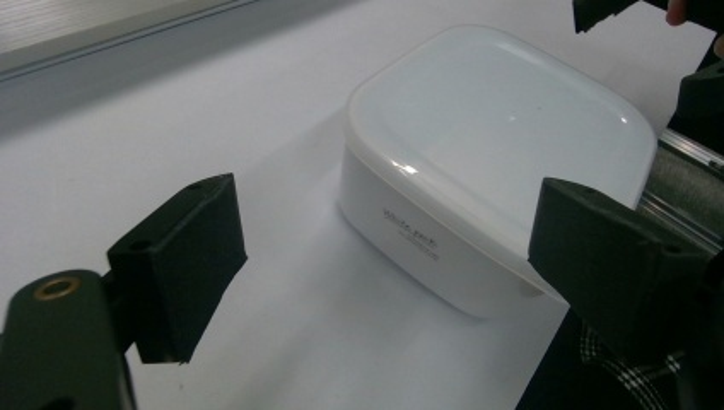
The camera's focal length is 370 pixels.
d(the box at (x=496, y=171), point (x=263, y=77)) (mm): 171
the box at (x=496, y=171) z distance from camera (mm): 143
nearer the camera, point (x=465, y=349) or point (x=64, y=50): point (x=465, y=349)
